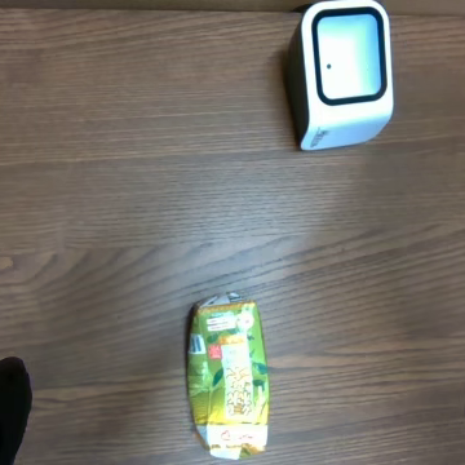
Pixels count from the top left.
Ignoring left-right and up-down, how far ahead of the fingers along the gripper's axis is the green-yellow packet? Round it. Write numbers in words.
eight inches
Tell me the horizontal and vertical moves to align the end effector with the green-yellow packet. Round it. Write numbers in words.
one inch to the left, then eight inches down
